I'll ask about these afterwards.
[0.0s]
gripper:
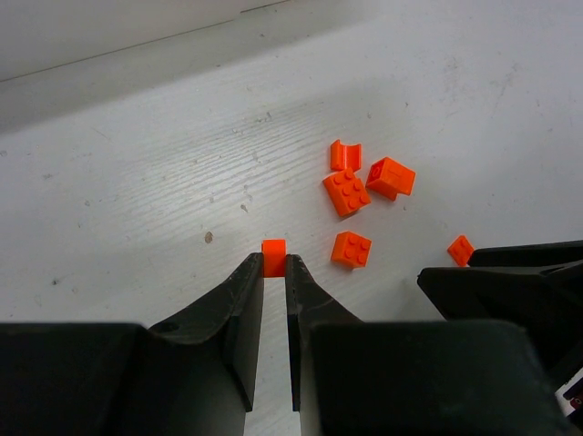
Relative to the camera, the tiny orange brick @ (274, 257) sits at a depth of 15.4 cm.
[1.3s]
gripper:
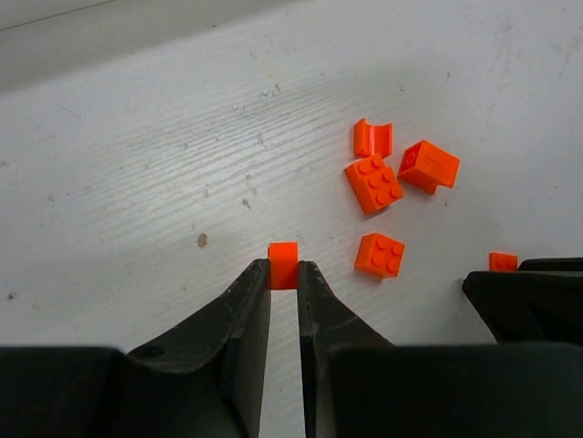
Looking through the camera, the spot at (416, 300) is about 21.1 cm away.
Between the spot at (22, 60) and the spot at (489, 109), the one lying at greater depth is the spot at (489, 109).
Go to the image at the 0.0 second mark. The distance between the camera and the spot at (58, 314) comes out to 15.6 cm.
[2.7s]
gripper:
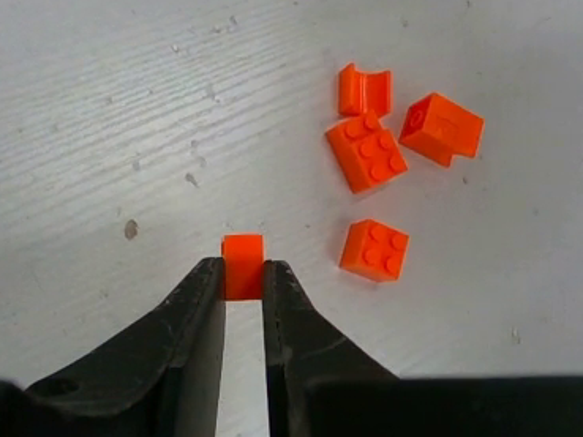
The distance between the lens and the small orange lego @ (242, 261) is 15.1 cm.
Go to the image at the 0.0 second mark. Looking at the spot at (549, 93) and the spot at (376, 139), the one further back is the spot at (549, 93).
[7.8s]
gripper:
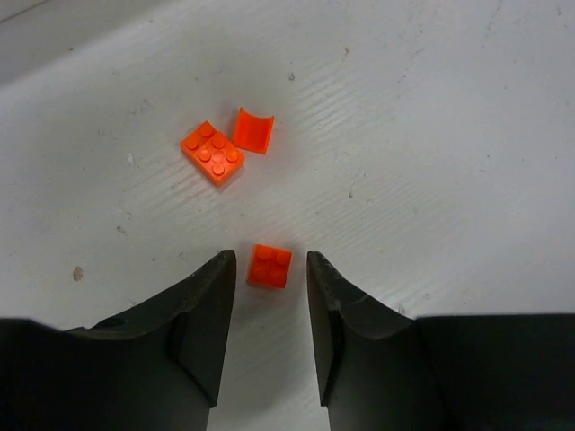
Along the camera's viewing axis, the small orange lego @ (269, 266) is 14.6 cm out.
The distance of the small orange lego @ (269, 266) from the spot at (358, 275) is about 4.5 cm.
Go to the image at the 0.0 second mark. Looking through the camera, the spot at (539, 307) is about 14.2 cm away.
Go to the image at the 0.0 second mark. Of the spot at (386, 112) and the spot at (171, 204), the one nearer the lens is the spot at (171, 204).
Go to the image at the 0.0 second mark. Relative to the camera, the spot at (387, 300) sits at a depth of 21.3 cm.
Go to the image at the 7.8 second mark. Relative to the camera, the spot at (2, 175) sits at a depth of 14.3 cm.
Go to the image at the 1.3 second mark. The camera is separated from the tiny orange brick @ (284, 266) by 15.3 cm.
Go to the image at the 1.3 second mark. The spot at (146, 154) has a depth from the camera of 18.4 cm.
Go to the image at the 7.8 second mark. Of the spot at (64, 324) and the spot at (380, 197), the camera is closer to the spot at (64, 324).
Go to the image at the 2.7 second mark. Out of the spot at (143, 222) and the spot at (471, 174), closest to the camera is the spot at (143, 222).
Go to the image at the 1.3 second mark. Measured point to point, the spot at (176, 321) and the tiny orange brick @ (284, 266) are 5.5 cm apart.
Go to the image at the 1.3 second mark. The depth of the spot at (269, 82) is 20.7 cm.
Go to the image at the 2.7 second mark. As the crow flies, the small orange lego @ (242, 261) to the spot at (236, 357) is 5.2 cm.
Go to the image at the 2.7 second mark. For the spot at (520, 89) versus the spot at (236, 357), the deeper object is the spot at (520, 89).
